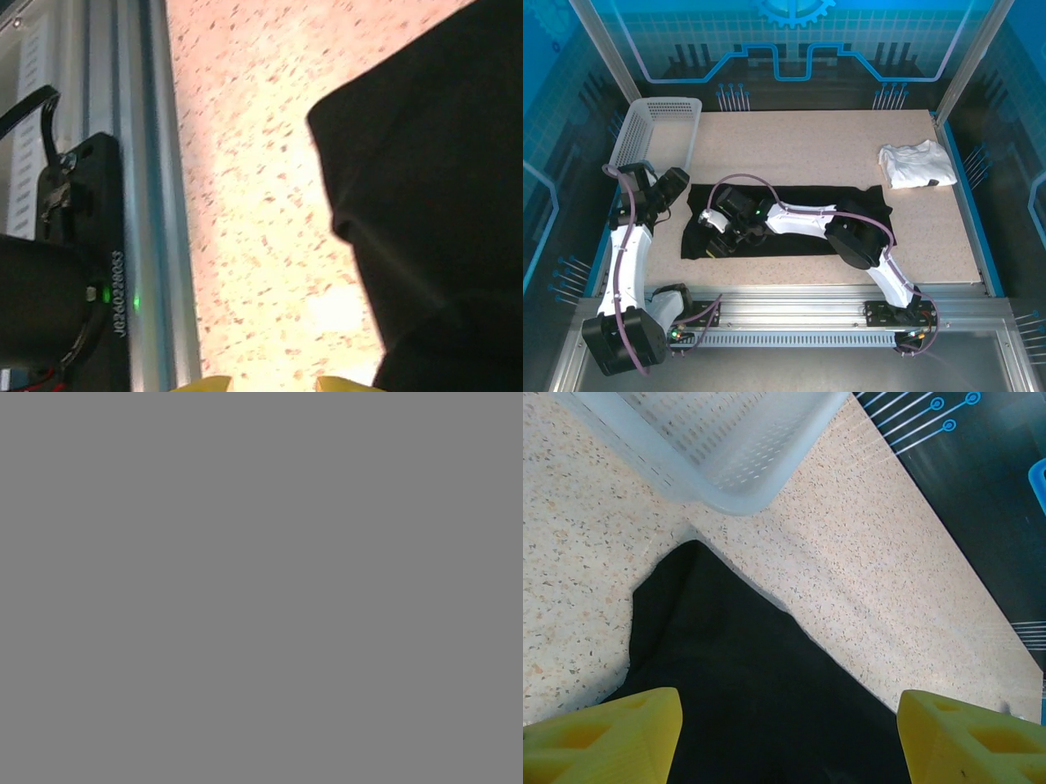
(1) Guess how far the dark motor housing located at <0, 295> is from the lens.
Solution: It's 18.3 centimetres away.
(2) I'd like the distance from the camera to pixel <302, 370>.
Solution: Depth: 16.2 centimetres.
(3) What depth would a depth sensor at the camera report for pixel <371, 345>?
Solution: About 15.0 centimetres.
(4) Depth of pixel <470, 236> from the viewer?
Solution: Somewhere near 12.9 centimetres.
(5) Which one is deeper in the image, pixel <296, 44> or pixel <326, 307>?
Solution: It would be pixel <296, 44>.
(6) From this vantage point, how far off is pixel <320, 3>?
Solution: It's about 21.3 centimetres away.
(7) Camera-to-pixel <382, 49> range?
Solution: The depth is 18.6 centimetres.
